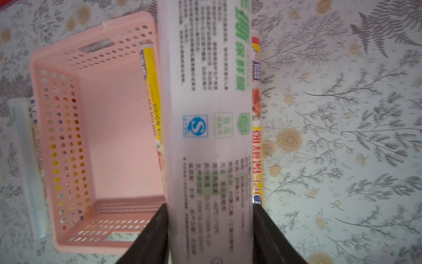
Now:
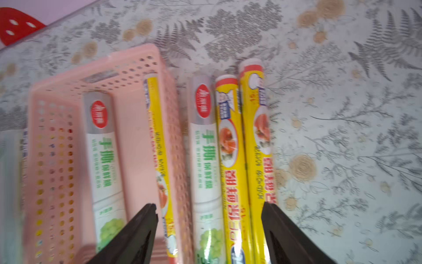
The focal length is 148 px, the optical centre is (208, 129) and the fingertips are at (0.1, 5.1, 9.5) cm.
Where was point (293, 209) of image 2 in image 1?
[276, 175]
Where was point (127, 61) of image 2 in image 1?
[123, 31]
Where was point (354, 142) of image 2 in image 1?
[340, 118]
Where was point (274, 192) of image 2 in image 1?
[260, 160]
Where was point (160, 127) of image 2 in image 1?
[157, 99]
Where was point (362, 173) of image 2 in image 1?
[342, 146]
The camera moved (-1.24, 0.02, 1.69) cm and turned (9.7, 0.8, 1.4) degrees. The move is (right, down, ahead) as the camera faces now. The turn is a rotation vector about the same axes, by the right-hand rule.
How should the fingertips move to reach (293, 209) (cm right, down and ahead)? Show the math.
In image 1: (276, 175)
Lens distortion: small
Corrected for the turn = (276, 175) rotated by (-9.7, -0.8, -1.4) degrees = (280, 202)
Shift in x = 280 - 293 = -13 px
Pixels from centre = 280 - 208 = 72 px
Depth = (focal length * move right - pixels from centre * move ahead) / shift = (148 * (-1.24) - 72 * 1.69) / (-13) = (-183.52 - 121.68) / (-13) = -305.2 / (-13) = 23.5 cm
Right of the camera ~ 13.5 cm
Down from the camera ~ 11.8 cm
From the fingertips = (right, down, depth) - fingertips = (13.5, 11.8, 23.5) - (0.1, 5.1, 9.5) = (13.4, 6.7, 14.0) cm
If I closed now, would that point be between the fingertips? no
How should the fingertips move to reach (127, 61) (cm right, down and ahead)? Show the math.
In image 1: (123, 31)
Lens distortion: small
Corrected for the turn = (123, 31) rotated by (-9.7, -0.8, -1.4) degrees = (126, 65)
Shift in y = 65 - 61 = 4 px, too small to triangulate
Depth by eye ~ 24.0 cm
Right of the camera ~ -13.1 cm
Down from the camera ~ -10.3 cm
From the fingertips = (right, down, depth) - fingertips = (-13.1, -10.3, 24.0) - (0.1, 5.1, 9.5) = (-13.2, -15.4, 14.5) cm
If I closed now, would that point be between the fingertips? no
